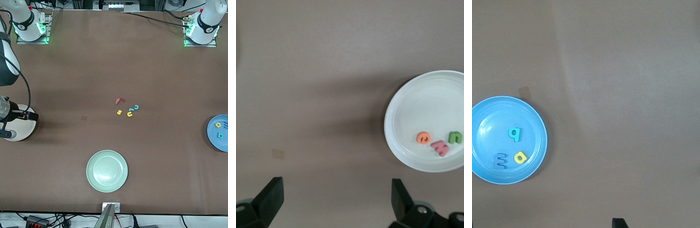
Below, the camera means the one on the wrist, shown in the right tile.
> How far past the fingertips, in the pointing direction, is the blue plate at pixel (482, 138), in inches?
14.9 inches
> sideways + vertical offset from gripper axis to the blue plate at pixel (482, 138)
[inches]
left by 6.6 inches / up by 0.8 inches
